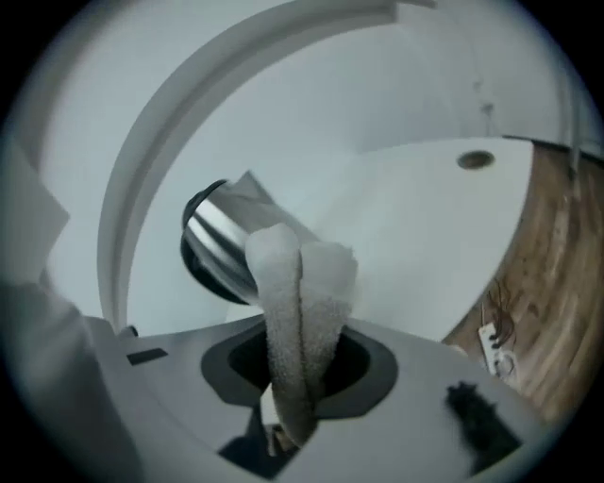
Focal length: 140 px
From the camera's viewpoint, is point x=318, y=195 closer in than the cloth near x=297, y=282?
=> no
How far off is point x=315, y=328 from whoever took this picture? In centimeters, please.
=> Its depth is about 6.5cm.
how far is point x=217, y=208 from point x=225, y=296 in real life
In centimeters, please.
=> ~18.6cm
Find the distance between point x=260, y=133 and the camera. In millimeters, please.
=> About 458mm from the camera.
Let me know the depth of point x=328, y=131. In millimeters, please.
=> Approximately 493mm.
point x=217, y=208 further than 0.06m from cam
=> yes
